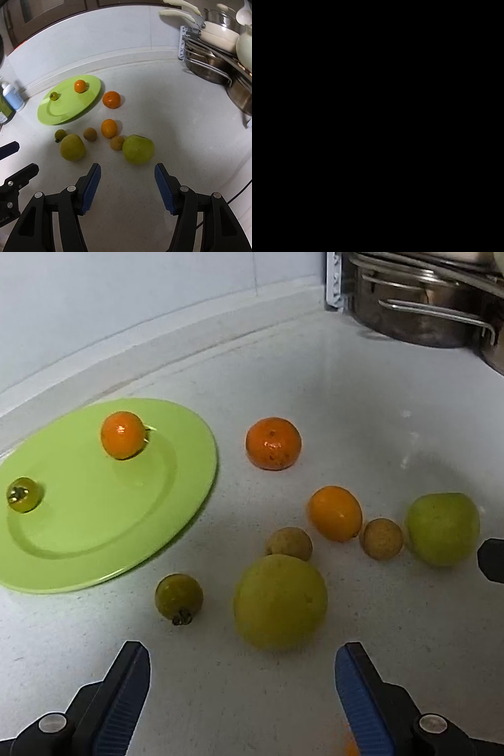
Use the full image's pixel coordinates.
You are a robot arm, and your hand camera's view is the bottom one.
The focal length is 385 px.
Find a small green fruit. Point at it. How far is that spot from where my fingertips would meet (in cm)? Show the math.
Where the fingertips would meet: at (241, 652), depth ≈ 13.1 cm
Small green fruit: at (178, 598), depth ≈ 21.6 cm
Forward = object depth - fingertip depth = 21.6 - 13.1 = 8.5 cm
Right of the fingertips ≈ -3.6 cm
Down from the fingertips ≈ -0.9 cm
Total distance = √(forward² + right² + down²) = √(8.5² + (-3.6)² + (-0.9)²) = 9.3 cm
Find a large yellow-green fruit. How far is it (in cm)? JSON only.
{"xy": [280, 601], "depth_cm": 18.5}
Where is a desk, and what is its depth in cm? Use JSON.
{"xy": [403, 428], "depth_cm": 32.5}
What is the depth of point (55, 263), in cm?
27.4
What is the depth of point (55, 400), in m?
0.370
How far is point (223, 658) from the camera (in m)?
0.214
